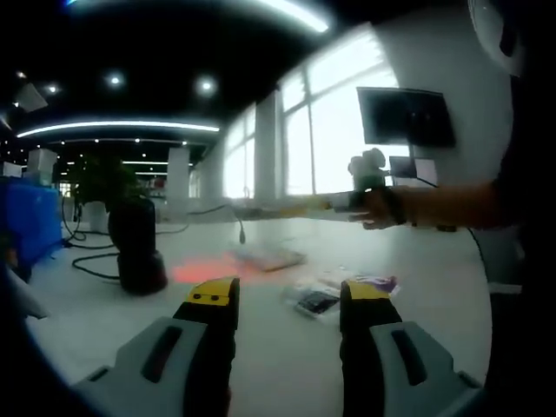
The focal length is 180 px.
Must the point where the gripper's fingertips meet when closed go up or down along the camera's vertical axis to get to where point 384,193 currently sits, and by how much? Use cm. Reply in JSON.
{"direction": "up", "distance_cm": 7.7}

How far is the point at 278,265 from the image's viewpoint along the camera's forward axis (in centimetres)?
39.0

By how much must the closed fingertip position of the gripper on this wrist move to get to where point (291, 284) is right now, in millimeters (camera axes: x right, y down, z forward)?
(19, 88, 185)

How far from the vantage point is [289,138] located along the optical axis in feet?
8.059

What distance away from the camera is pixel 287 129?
2.476 m

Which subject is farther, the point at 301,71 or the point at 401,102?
the point at 301,71

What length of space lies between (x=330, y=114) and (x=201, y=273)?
2036 millimetres

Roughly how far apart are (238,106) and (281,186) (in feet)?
6.960

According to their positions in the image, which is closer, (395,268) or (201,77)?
(395,268)

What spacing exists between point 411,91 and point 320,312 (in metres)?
1.356

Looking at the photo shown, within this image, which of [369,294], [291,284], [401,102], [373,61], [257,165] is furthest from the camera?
[257,165]

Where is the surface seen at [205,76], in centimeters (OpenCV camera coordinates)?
(-123.5, -210.9, 220.5)

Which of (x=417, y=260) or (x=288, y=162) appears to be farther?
(x=288, y=162)

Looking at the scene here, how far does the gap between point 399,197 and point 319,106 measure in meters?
2.058

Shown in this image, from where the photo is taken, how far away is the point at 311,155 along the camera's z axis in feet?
7.041

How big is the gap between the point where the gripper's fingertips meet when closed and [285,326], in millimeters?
106

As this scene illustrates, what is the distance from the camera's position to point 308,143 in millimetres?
2166

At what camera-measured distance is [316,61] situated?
71.83 inches

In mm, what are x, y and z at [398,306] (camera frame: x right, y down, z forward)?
(157, 134, 185)

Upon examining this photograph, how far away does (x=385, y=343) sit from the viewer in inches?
1.81

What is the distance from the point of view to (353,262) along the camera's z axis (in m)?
0.386

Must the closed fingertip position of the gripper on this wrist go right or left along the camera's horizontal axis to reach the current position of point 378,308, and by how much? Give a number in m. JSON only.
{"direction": "right", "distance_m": 0.050}

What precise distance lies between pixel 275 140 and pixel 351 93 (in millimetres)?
1388

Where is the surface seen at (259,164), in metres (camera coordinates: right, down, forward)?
(-0.396, -0.735, 3.095)

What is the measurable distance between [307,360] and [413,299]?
18.1 centimetres

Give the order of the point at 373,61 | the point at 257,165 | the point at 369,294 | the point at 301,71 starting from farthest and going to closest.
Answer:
the point at 257,165 → the point at 301,71 → the point at 373,61 → the point at 369,294

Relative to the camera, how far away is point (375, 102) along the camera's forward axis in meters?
0.932
